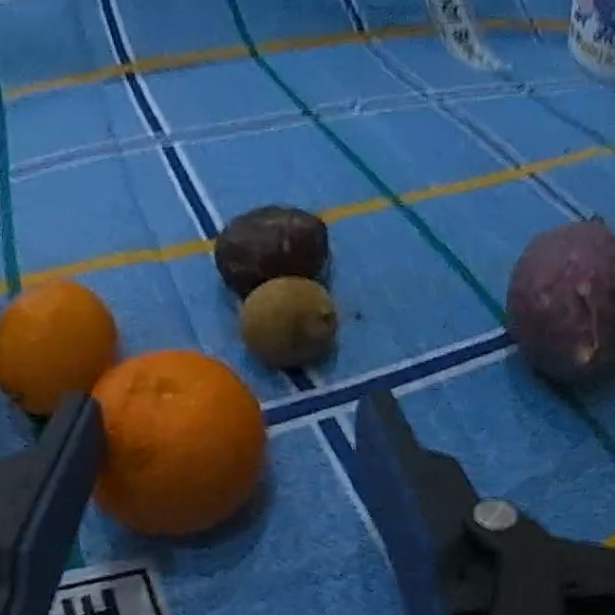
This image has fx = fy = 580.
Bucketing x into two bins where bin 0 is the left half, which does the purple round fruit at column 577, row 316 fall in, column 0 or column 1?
column 1
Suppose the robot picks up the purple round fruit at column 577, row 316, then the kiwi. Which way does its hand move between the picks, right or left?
left
